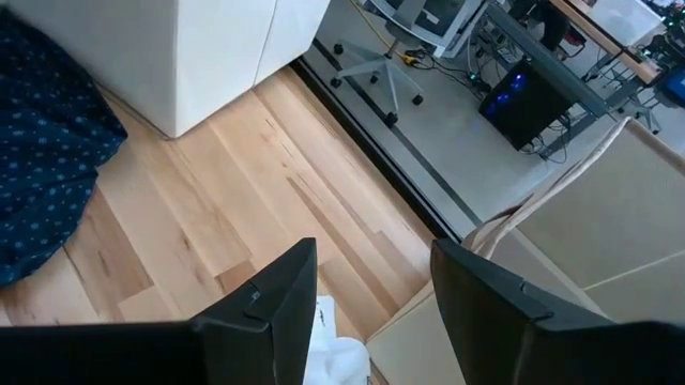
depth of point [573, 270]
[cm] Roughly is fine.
Roughly 45 cm

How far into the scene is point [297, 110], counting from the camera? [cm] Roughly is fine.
Roughly 50 cm

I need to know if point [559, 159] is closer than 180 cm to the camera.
No

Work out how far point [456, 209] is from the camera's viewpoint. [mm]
Roughly 2009 mm

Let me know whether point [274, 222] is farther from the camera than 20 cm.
Yes

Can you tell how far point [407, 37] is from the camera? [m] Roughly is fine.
Roughly 1.95 m

